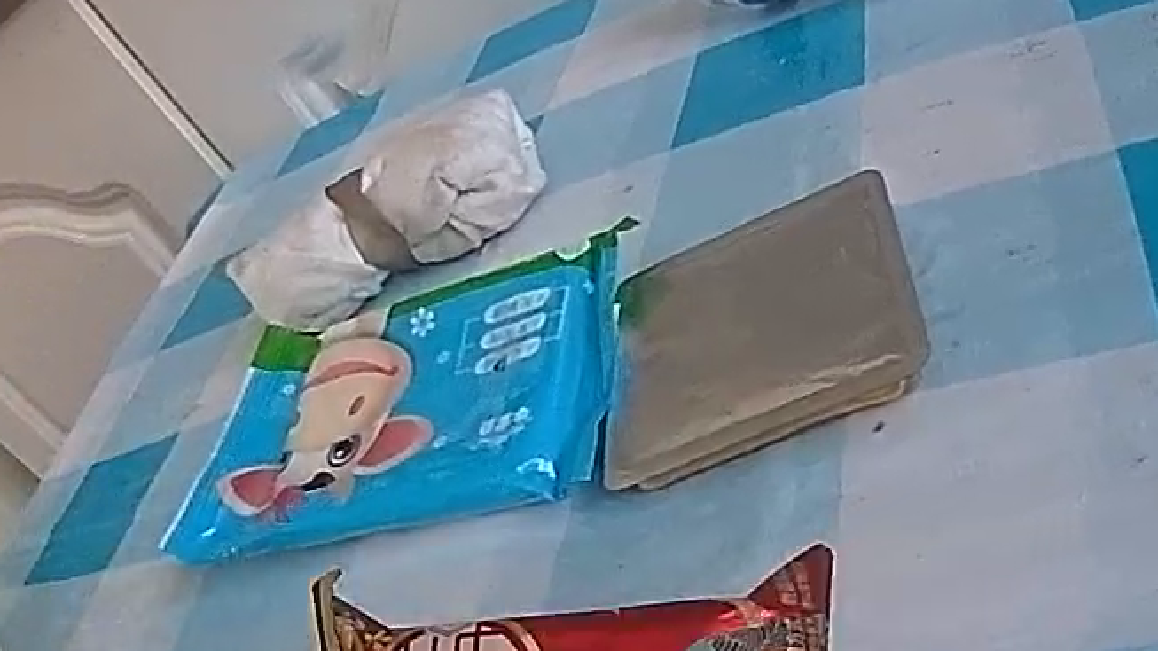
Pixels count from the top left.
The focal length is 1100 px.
> The flat grey packet stays put; if you carried the blue wipes pack there, would you move it right or left across the image?
right
> Is the flat grey packet narrow enough to fit between fingers with a 140 millimeters opening?
yes
